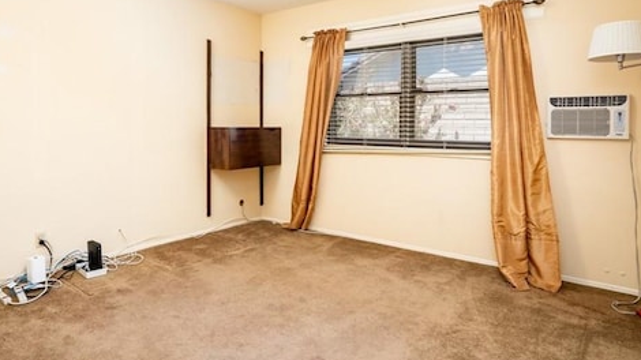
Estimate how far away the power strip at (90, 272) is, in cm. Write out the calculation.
Edge pixels: (75, 268), (106, 273)
Actual span ~ 24.0 cm
Apparent span = sqrt((106 - 75)**2 + (273 - 268)**2) = 31 px
Focal length ~ 420 px
Depth = focal length * actual span / apparent span = 420 * 24.0 / 31 = 325.2 cm
